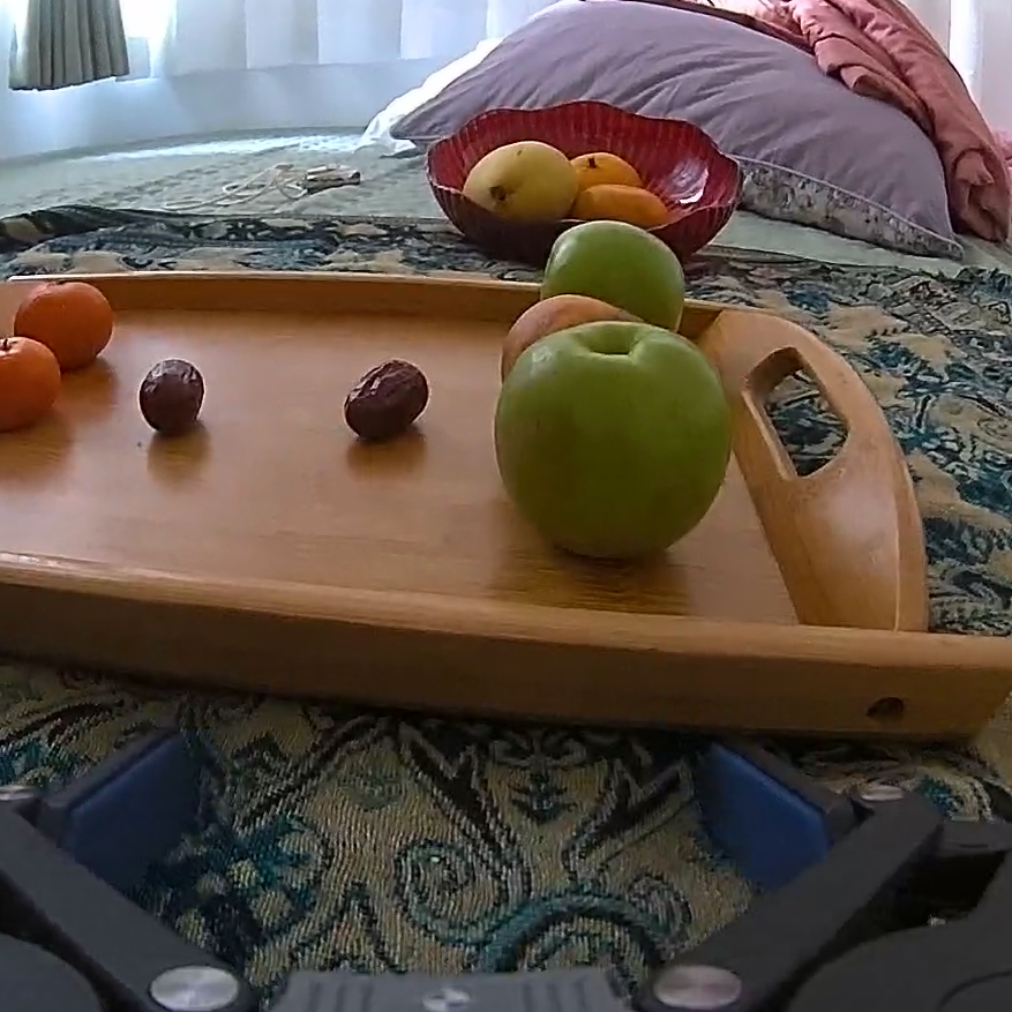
> To pick up the green apple seen at (611, 426), how wide is it across? Tell me briefly.
5.4 cm, roughly.
> depth from camera for the red bowl seen at (681, 166)
Tell me briefly.
Looks like 56.7 cm.
> Work out how far the bamboo tray seen at (271, 552) is from the red bowl seen at (681, 166). Tell me briefly.
49.5 cm
